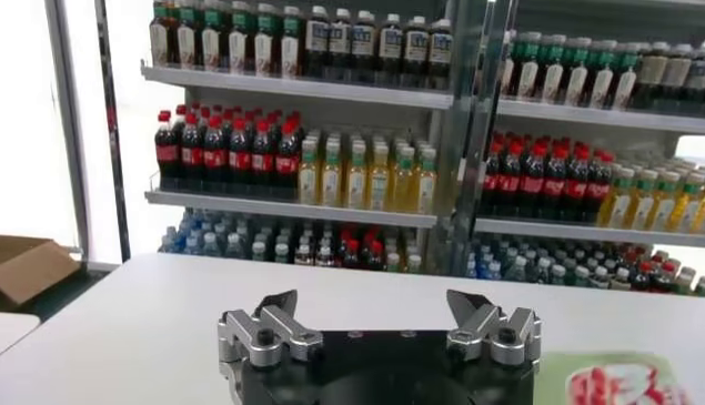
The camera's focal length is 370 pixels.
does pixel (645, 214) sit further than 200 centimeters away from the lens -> nope
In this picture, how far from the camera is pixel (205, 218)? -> about 131 centimeters
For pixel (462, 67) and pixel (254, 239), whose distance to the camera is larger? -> pixel (254, 239)
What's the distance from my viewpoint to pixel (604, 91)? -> about 108 centimeters
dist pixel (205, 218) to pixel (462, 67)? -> about 98 centimeters
